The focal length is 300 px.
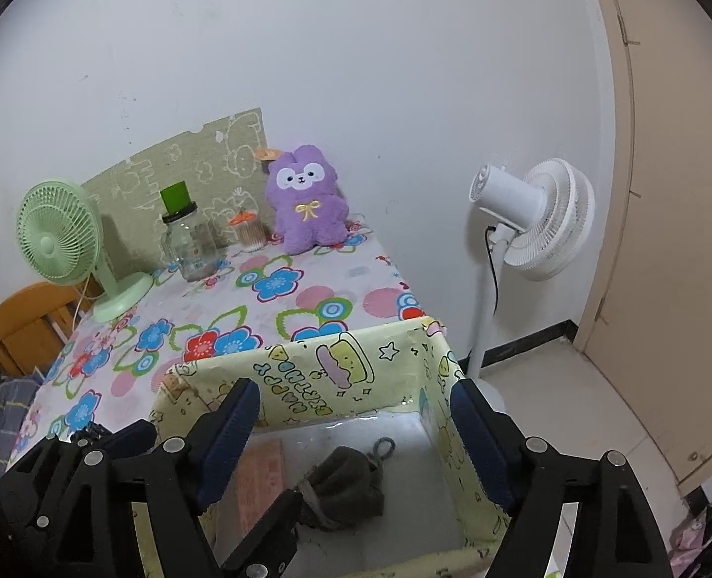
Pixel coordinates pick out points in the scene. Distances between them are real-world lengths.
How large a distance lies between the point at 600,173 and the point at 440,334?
3.409ft

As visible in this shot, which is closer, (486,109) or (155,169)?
(155,169)

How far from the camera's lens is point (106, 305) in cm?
49.1

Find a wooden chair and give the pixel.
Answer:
(26, 326)

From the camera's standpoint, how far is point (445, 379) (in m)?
0.162

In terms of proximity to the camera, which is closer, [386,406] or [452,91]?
[386,406]

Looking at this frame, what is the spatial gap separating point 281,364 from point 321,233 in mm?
369

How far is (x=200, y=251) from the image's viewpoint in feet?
1.676

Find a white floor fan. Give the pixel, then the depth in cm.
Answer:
(530, 212), 54.5 cm

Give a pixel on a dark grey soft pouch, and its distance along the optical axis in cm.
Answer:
(347, 484), 16.4 cm

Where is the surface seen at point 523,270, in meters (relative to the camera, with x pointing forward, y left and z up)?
(0.582, -0.359, 0.043)

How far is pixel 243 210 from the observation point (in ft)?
2.005

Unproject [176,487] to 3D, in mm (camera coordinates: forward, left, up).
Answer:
(51, 42, -46)

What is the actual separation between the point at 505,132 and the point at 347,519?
825 millimetres

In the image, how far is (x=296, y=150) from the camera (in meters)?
0.573

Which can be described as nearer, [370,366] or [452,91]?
[370,366]

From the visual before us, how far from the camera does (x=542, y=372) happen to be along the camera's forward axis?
3.452 feet

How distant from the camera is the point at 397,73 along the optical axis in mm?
531

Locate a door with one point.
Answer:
(678, 188)

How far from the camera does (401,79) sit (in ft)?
1.772

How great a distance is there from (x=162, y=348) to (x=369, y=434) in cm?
32.9
